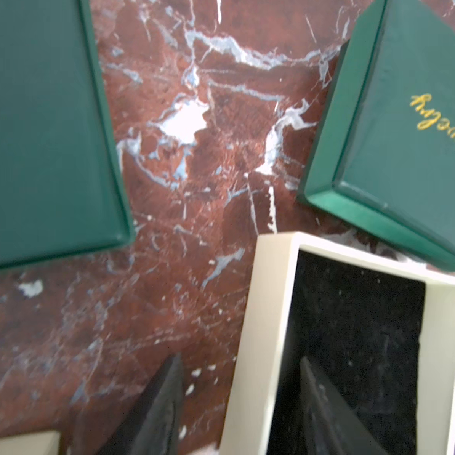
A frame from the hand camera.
Question: Give the distance from the end effector fingertips to the small green jewelry box seen at <408, 162>.
Answer: 94 millimetres.

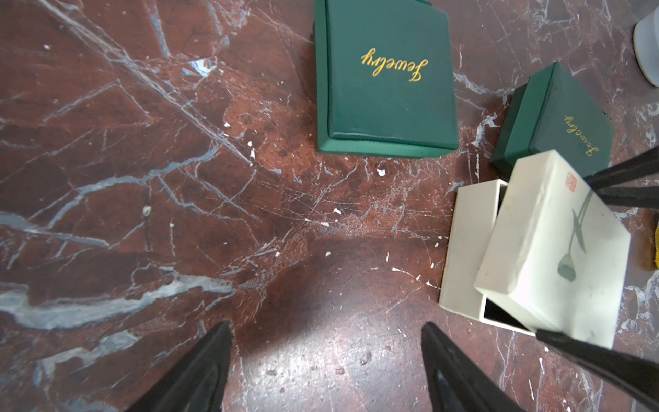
Question: Give the distance from the end effector fingertips to the cream lotus-printed cardboard box seen at <550, 275>.
Answer: 123 millimetres.

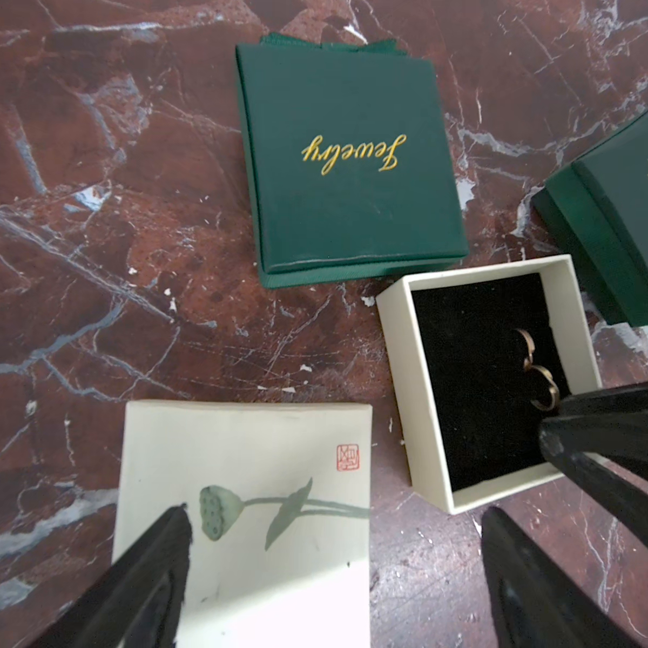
Question: Give the distance from the end effector fingertips to the green box seen at <638, 208>.
Answer: 194 millimetres.

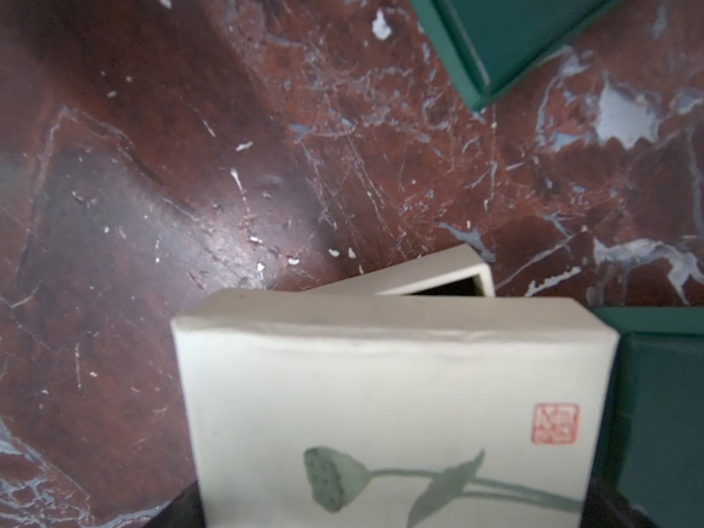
Question: Give the distance from the end effector fingertips to the cream cardboard box seen at <393, 424>.
Answer: 34 millimetres.

